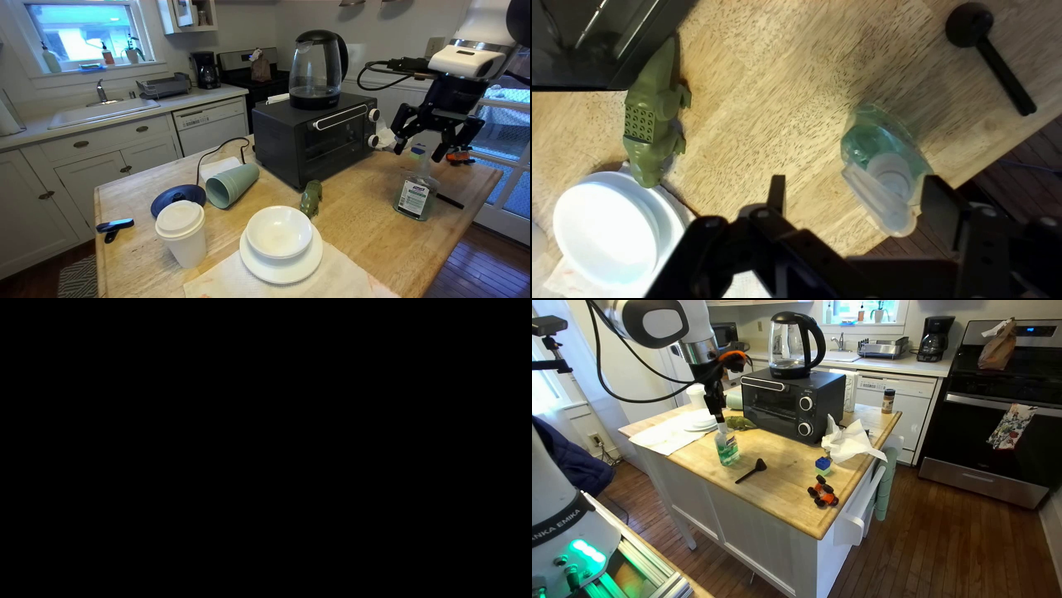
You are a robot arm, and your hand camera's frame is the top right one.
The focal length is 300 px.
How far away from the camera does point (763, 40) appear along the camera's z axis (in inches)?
11.81

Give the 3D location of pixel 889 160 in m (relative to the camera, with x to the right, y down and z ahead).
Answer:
(0.054, 0.006, 0.183)

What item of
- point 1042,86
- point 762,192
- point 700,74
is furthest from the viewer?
point 762,192

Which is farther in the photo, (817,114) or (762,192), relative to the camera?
(762,192)

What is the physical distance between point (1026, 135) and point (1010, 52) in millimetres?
78

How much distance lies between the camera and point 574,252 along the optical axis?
1.200 ft

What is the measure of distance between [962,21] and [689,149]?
299mm

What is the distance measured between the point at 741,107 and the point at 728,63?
46 mm

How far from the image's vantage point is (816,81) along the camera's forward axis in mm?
301

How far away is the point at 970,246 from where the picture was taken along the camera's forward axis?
0.299 ft

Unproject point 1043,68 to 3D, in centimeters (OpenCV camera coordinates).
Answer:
(21.1, -7.1, 26.3)

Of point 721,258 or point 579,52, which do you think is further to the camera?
point 579,52

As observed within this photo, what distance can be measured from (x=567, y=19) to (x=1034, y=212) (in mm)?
1432

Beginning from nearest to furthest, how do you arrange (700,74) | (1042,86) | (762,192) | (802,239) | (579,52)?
(802,239), (579,52), (1042,86), (700,74), (762,192)

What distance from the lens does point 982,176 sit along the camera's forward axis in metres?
1.133

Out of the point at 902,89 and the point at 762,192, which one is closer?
the point at 902,89

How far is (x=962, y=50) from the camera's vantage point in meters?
0.271

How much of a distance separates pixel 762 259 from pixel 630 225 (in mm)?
287

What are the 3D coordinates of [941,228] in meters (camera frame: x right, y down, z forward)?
(0.067, 0.037, 0.143)

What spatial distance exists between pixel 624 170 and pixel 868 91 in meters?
0.298

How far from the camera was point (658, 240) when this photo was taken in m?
0.345

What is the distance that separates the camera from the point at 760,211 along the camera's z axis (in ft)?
0.392

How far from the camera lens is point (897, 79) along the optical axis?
0.288 m
